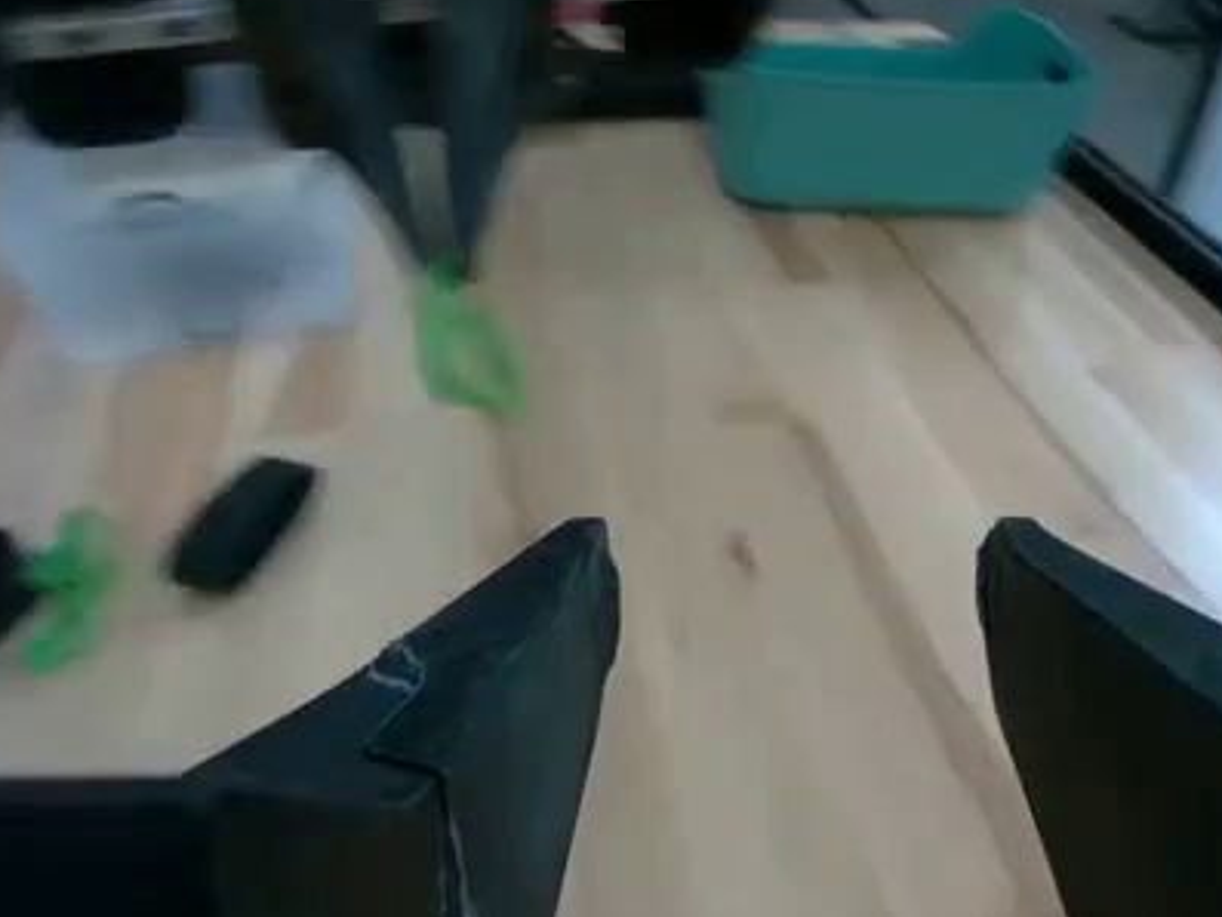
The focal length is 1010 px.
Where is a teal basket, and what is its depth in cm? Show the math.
Pixel: (912, 130)
Edges: (711, 147), (1087, 100)
Apparent size = √((1087 − 711)² + (147 − 100)²) = 379 px
True size ≈ 19.2 cm
Distance from the camera = focal length × true size ÷ apparent size = 1010 × 19.2 ÷ 379 = 51.2 cm
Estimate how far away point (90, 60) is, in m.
0.223
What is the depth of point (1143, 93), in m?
3.082
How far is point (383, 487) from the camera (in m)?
0.347
